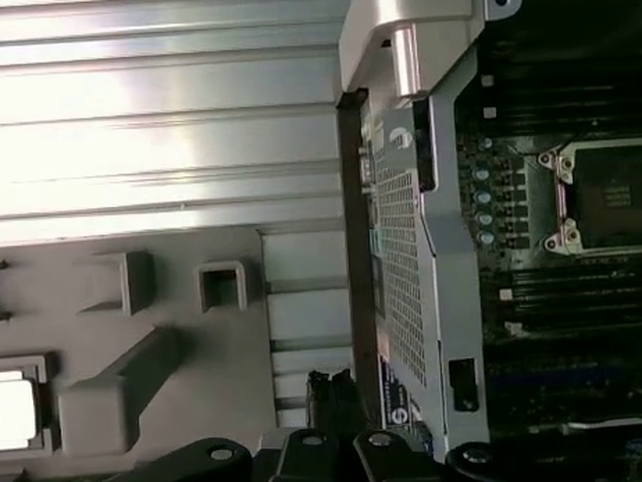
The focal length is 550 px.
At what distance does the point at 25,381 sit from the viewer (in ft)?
1.134

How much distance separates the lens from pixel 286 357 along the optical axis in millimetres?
375

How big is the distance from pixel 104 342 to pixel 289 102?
20.2cm

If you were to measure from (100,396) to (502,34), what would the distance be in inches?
10.69

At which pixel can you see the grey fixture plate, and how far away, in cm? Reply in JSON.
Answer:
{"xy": [182, 306], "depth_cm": 36.6}

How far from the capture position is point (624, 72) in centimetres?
36.3

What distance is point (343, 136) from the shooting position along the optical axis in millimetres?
355

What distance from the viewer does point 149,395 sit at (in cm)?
28.6

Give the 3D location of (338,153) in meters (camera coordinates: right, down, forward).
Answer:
(0.012, -0.060, 0.373)

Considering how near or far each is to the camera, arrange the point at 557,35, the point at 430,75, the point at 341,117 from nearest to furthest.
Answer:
the point at 430,75 < the point at 557,35 < the point at 341,117

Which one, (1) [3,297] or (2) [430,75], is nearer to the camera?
(2) [430,75]

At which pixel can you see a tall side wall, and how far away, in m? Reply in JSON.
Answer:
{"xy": [406, 250], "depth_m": 0.256}

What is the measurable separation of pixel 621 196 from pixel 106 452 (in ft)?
1.109

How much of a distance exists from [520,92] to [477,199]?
0.251 ft

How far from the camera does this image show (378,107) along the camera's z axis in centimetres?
30.7

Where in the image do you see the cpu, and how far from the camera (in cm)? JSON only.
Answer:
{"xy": [4, 413], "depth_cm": 34.5}

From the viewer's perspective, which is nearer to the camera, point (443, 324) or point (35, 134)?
point (443, 324)

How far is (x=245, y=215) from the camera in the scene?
37.1 centimetres

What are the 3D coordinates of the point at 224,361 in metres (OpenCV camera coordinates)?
(-0.065, 0.081, 0.370)

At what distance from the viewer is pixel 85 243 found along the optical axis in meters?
0.360
